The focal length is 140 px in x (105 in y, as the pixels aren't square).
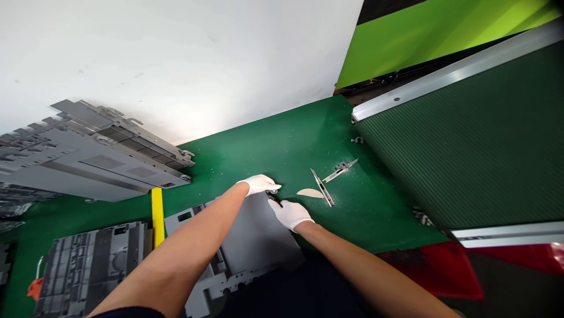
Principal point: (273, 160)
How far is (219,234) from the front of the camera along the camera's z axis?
0.847ft

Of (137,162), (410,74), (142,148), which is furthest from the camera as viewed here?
(410,74)

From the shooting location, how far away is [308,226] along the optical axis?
0.362 m

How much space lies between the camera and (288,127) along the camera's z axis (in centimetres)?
59.6

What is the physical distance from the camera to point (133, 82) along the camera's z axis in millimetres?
345

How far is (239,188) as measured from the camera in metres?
0.362

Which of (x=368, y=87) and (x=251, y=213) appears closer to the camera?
(x=251, y=213)

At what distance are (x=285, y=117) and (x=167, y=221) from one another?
2.391 ft

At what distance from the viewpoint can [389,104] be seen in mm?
395

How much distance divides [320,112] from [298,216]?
1.752ft

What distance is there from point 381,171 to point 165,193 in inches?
33.85

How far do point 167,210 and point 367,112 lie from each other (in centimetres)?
87.2

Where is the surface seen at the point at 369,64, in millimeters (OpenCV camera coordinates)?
(414, -548, 604)

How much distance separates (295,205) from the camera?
41.9cm

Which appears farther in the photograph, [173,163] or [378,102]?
[173,163]

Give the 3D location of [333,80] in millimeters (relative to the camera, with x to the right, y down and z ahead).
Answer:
(222, -390, 519)

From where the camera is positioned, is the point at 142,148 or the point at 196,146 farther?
the point at 196,146

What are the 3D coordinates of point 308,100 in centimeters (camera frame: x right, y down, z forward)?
(14.9, -33.5, 59.9)

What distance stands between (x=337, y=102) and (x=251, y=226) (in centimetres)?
71.0

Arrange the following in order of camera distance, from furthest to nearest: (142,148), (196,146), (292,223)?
(196,146), (142,148), (292,223)

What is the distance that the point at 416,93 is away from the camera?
36.1 centimetres

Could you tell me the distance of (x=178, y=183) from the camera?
1.864 ft

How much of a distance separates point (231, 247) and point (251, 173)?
0.323 metres
